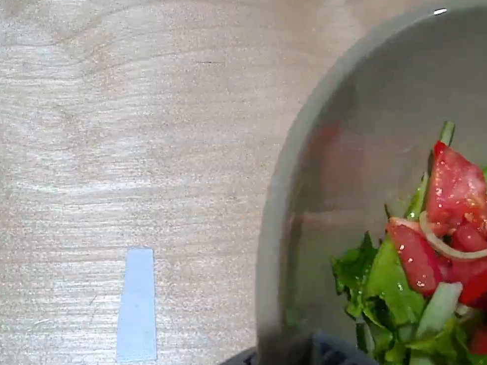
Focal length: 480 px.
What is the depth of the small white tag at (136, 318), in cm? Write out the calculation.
Physical size: about 4.6 cm
Edges: (136, 248), (136, 362)
Size in pixels = 362 - 248 = 114 px
Depth = focal length * physical size / size in pixels = 480 * 4.6 / 114 = 19.4 cm
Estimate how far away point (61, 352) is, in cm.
17.3
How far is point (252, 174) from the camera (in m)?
0.223
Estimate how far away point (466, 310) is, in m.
0.151
